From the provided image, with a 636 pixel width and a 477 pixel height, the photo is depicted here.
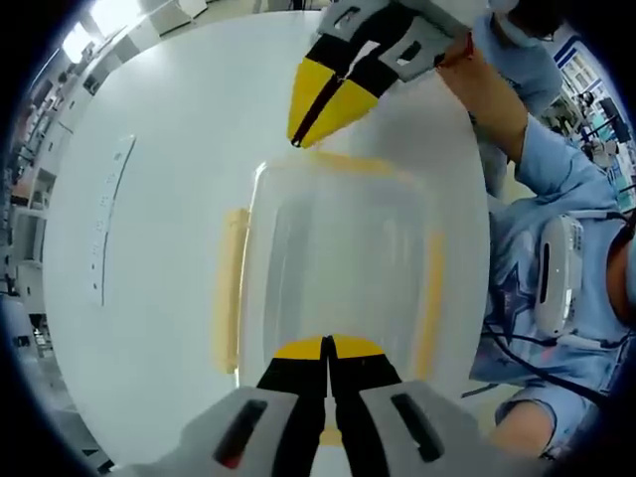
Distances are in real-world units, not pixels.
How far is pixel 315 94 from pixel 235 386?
276 mm

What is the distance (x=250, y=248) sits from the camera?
205mm

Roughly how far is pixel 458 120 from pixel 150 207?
46.8 cm

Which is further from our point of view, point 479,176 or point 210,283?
point 479,176

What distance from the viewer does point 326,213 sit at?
212mm

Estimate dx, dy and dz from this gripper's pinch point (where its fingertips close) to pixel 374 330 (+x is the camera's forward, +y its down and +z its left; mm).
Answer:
(72, 45, -54)

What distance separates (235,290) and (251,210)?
3.38 inches

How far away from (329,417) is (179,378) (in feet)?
0.642

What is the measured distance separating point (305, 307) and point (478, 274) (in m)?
0.213

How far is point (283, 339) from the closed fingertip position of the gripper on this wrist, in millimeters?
94

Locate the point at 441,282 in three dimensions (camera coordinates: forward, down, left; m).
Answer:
(0.205, 0.051, -0.132)

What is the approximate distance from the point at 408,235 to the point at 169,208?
0.937 feet

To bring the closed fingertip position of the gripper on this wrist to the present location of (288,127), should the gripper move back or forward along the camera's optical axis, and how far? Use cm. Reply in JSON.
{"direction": "back", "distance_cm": 2.4}

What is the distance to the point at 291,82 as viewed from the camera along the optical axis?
240 millimetres

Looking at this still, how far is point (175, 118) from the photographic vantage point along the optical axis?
23.0cm

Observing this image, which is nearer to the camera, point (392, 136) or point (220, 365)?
point (220, 365)

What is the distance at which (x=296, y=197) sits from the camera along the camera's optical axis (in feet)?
0.702

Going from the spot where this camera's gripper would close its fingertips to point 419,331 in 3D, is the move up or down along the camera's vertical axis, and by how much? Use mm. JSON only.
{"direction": "down", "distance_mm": 53}

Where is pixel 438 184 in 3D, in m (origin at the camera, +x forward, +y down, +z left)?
(0.222, -0.064, -0.139)

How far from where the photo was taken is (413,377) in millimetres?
188

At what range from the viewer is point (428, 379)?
0.187 meters

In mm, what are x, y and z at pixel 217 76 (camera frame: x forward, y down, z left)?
(245, -276, 183)

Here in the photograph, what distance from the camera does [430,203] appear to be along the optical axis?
0.218 m

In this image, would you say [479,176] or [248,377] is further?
[479,176]

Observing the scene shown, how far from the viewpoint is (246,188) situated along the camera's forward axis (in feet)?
0.703
